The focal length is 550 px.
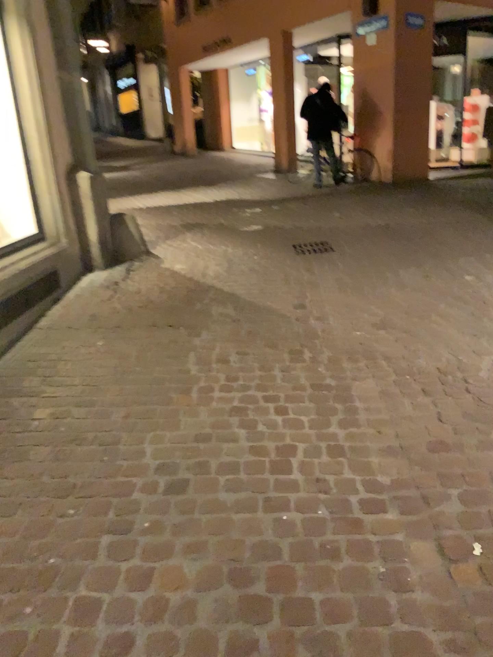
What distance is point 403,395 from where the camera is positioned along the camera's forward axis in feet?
8.38

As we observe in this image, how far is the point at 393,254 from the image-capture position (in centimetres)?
477

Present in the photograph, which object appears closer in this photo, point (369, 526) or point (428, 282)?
point (369, 526)

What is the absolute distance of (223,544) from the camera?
5.75ft

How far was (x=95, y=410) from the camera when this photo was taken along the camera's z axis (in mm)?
2551

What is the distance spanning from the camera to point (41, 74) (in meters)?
4.16

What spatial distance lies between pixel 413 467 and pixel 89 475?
124 centimetres

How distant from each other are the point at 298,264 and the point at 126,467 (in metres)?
2.90

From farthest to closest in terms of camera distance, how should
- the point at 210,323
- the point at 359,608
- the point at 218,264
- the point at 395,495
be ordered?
the point at 218,264 → the point at 210,323 → the point at 395,495 → the point at 359,608

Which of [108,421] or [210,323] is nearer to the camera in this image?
[108,421]

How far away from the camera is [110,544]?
1.77 metres

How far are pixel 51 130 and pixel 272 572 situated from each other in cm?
382

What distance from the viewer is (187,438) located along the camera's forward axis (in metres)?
2.31

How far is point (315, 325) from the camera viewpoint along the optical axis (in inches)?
134

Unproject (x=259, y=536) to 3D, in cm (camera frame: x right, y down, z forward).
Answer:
(5, 70, 178)

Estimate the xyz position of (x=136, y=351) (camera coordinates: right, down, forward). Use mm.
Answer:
(-636, 177, 3174)

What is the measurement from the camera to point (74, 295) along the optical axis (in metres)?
4.23

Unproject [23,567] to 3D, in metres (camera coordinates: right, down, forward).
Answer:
(-0.69, 0.77, 1.70)

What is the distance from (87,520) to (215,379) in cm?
107

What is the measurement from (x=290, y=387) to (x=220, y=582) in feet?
3.93

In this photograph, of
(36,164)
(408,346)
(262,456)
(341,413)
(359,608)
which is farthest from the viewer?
(36,164)

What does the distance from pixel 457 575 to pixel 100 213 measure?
4192 mm

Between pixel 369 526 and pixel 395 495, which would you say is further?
pixel 395 495
